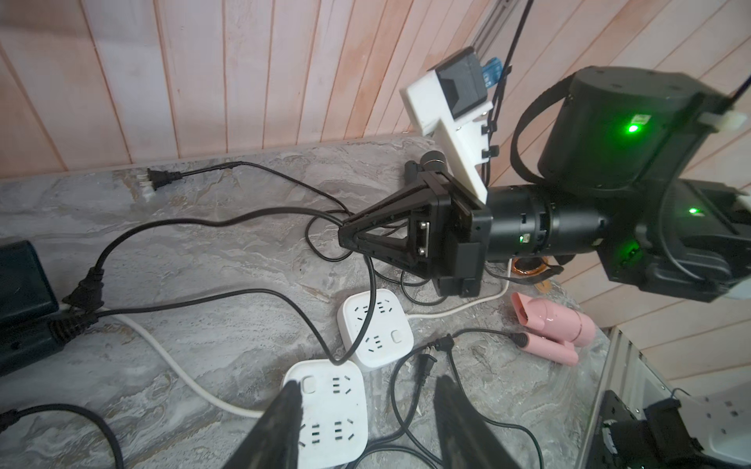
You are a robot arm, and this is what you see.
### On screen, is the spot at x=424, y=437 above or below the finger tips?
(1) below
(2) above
(1)

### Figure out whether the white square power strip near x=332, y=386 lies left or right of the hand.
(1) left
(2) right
(1)

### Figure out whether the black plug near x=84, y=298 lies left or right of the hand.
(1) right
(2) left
(2)

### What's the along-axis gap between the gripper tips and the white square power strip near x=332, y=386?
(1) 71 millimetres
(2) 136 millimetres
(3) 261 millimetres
(2)

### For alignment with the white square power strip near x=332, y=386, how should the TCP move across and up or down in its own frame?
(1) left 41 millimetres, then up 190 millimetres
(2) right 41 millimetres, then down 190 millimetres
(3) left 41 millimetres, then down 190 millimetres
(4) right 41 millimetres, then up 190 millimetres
(3)

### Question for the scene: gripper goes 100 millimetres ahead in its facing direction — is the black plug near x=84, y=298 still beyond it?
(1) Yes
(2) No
(1)

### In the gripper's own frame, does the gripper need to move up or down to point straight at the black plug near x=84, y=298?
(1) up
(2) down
(2)

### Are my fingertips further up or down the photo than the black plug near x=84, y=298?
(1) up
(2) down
(2)

